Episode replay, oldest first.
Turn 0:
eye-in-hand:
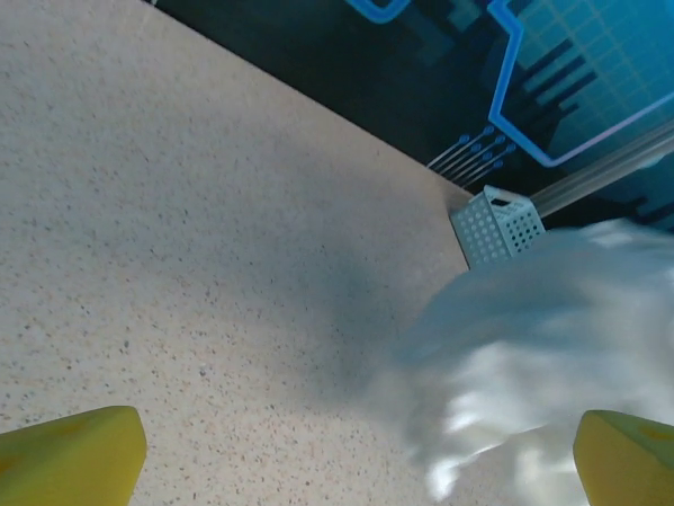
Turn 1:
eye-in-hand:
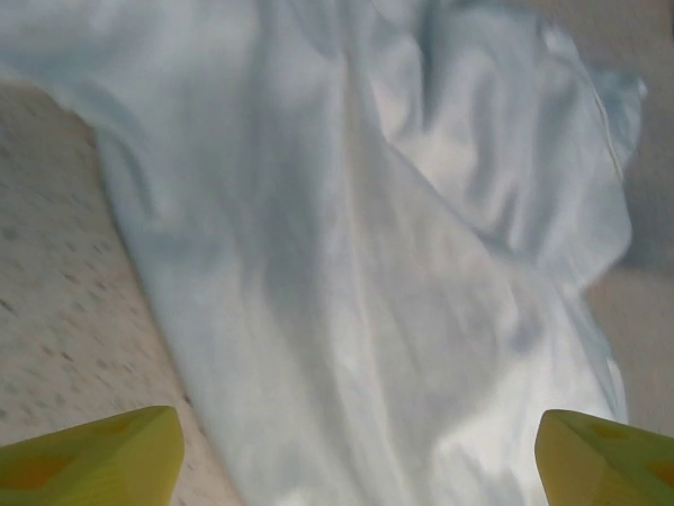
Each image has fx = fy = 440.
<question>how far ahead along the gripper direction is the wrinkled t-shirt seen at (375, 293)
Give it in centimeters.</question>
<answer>12.5 cm ahead.</answer>
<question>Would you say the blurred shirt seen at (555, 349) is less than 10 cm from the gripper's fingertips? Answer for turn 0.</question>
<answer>Nope</answer>
